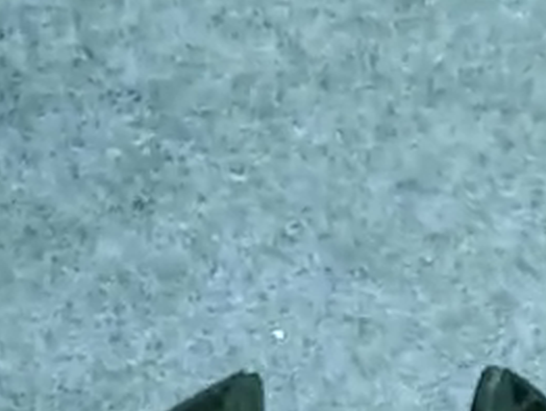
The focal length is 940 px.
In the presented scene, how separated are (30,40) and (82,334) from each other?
5.8 centimetres

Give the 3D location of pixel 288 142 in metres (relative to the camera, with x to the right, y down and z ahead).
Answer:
(0.003, -0.012, 0.184)

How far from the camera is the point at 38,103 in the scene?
18.0 centimetres

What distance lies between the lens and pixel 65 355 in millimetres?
190

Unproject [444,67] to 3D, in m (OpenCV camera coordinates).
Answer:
(0.034, -0.027, 0.183)

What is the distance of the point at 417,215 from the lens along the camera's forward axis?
0.620 ft

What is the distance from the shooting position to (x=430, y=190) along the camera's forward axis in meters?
0.188

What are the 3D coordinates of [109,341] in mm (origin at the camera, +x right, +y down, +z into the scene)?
(-33, 27, 190)

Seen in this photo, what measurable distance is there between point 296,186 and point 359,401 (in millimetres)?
48

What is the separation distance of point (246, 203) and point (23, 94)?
46 mm

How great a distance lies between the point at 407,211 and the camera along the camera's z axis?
0.189 metres

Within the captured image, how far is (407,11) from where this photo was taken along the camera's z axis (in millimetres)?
181

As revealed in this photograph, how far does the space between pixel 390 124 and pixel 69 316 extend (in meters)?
0.074

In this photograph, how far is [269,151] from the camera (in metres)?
0.184

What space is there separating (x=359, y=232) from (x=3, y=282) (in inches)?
2.76

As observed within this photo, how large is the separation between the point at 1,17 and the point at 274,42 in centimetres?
5.0

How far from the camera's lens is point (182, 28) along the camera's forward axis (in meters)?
0.179

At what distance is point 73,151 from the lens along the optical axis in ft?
0.598
